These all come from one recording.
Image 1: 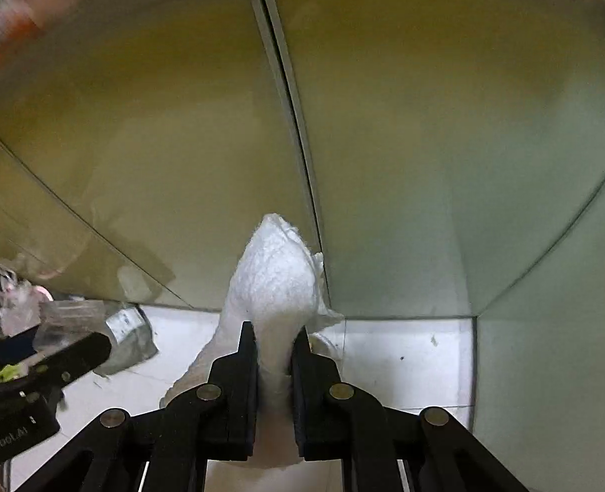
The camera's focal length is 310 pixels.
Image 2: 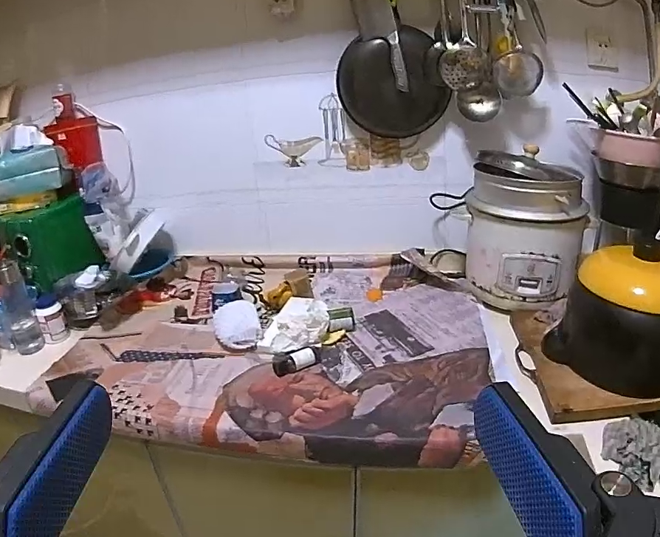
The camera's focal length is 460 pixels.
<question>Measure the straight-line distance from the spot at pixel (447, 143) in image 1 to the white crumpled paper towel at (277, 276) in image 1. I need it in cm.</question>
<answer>16</answer>
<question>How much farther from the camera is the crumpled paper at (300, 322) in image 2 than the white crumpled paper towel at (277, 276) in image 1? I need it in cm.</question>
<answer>63</answer>
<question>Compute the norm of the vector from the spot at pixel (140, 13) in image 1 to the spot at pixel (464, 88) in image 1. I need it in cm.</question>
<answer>19</answer>
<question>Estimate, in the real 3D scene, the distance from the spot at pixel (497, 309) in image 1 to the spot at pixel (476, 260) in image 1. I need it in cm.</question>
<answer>26</answer>
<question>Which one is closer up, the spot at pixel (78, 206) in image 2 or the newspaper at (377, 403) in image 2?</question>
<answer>newspaper at (377, 403) in image 2</answer>
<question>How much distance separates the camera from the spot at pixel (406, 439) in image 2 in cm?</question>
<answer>56</answer>
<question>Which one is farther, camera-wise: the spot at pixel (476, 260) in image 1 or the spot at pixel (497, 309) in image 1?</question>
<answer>spot at pixel (497, 309) in image 1</answer>
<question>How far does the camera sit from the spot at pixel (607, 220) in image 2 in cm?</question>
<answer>84</answer>
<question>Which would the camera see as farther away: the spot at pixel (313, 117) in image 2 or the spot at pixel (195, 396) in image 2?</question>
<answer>spot at pixel (313, 117) in image 2</answer>
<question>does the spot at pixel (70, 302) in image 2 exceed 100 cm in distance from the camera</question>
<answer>no</answer>
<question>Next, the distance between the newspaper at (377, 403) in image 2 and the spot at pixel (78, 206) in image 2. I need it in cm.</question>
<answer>80</answer>
